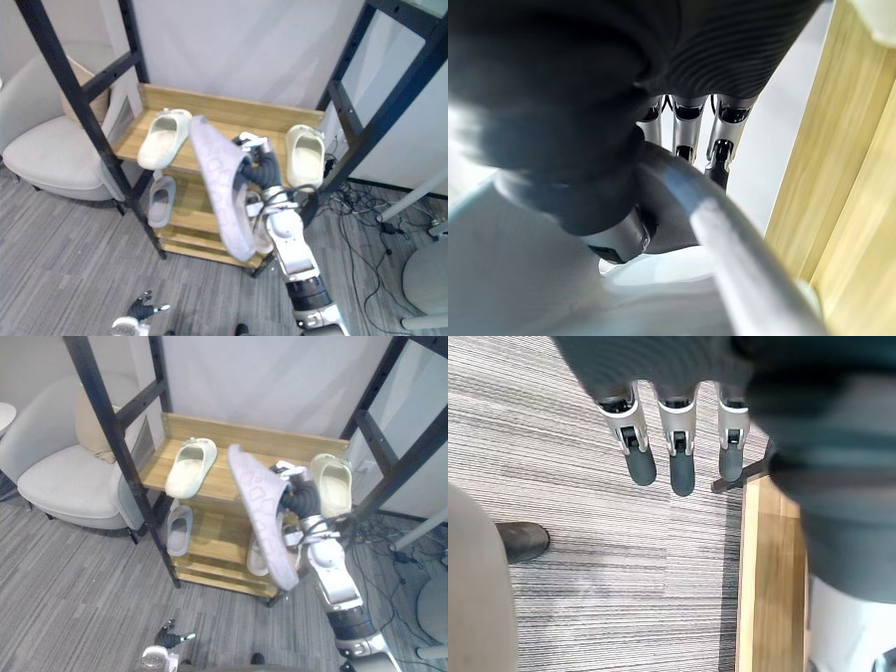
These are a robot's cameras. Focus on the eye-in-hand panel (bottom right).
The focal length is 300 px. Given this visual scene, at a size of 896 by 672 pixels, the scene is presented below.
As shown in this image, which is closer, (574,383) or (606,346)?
(606,346)

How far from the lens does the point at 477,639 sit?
13.5 cm

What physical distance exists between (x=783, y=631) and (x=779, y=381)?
0.631 meters

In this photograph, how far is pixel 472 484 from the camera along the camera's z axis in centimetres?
50.6

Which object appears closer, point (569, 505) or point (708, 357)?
point (708, 357)

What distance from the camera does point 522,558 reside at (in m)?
0.474

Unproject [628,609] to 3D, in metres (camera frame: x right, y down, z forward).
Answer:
(-0.085, 0.206, 0.570)

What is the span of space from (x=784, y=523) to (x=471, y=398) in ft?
1.980

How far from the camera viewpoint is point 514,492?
1.726 feet

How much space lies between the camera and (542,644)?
50.8 centimetres

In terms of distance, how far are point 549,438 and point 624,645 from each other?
40.4 centimetres

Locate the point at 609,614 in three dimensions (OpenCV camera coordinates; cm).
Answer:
(-11.8, 20.8, 55.6)

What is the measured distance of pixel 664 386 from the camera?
3.30 inches

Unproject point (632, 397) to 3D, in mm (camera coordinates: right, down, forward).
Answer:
(-14, -38, 115)

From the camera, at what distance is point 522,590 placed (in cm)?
50.8

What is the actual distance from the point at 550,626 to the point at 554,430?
34.5cm

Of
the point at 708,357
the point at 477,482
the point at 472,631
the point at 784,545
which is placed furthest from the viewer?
the point at 784,545

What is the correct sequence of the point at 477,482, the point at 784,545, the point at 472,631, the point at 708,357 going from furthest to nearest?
1. the point at 784,545
2. the point at 477,482
3. the point at 472,631
4. the point at 708,357

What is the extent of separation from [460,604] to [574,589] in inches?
16.92

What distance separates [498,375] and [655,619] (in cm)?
51.3

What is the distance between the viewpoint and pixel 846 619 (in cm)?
6.0

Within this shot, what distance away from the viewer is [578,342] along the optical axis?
7.2 centimetres
